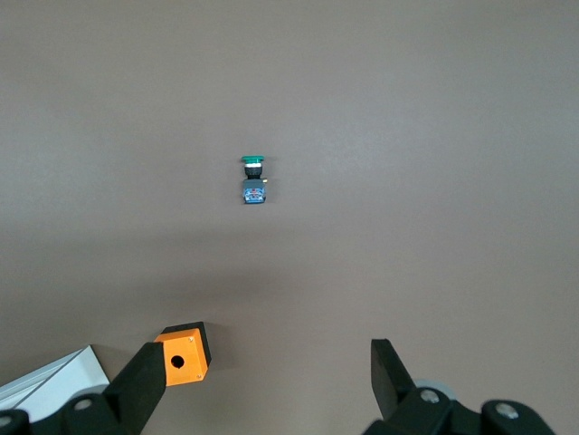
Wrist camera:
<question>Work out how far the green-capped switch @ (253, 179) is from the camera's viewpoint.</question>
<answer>~583 millimetres</answer>
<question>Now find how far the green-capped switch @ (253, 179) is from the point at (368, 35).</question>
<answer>~304 millimetres</answer>
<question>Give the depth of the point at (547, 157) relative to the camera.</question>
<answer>~597 millimetres</answer>
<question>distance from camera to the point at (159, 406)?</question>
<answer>~652 millimetres</answer>
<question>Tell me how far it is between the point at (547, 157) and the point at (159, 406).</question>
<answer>~829 millimetres</answer>
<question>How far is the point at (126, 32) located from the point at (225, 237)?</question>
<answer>~380 millimetres</answer>
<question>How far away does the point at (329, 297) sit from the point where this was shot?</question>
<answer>~628 millimetres</answer>
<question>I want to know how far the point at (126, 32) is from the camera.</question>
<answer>~575 millimetres</answer>
